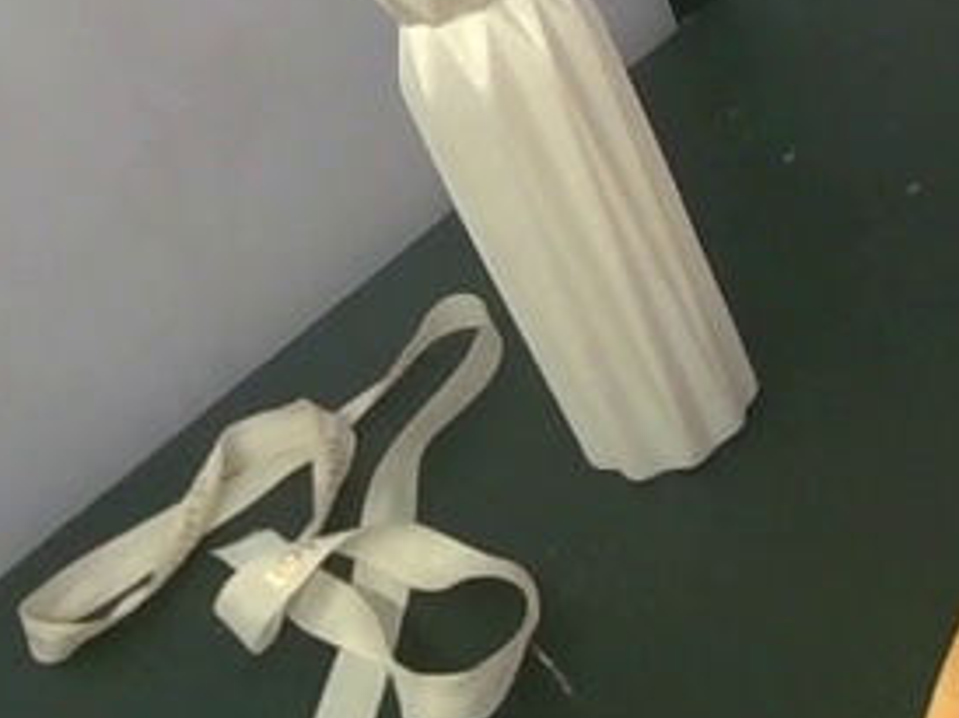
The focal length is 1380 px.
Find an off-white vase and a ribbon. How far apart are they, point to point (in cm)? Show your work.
Off-white vase: pixel (509, 75), depth: about 47.6 cm
Ribbon: pixel (400, 558), depth: about 58.4 cm
Gap across the image: about 19.6 cm
Depth gap = 58.4 - 47.6 = 10.8 cm
Distance = sqrt(gap across the image^2 + depth gap^2) = sqrt(19.6^2 + 10.8^2) = 22.4 cm
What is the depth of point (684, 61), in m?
0.879
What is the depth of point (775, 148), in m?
0.746
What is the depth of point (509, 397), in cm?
66.1
